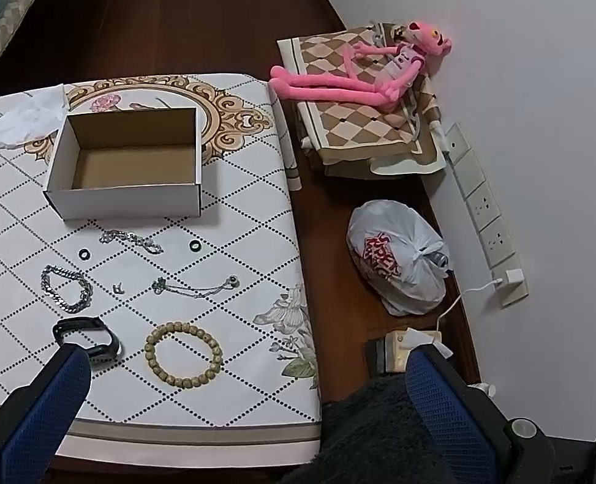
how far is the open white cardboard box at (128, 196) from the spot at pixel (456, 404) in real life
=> 383 mm
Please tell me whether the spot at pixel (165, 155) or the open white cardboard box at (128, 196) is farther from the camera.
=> the spot at pixel (165, 155)
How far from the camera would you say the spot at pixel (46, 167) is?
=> 427 mm
